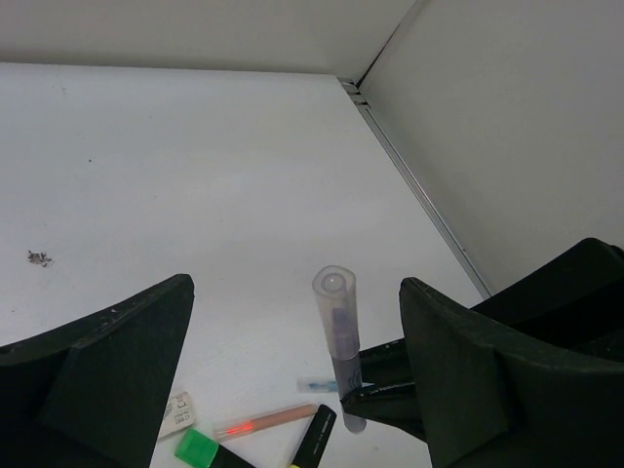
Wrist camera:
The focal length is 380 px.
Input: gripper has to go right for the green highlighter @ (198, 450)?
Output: nope
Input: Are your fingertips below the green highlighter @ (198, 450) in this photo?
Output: nope
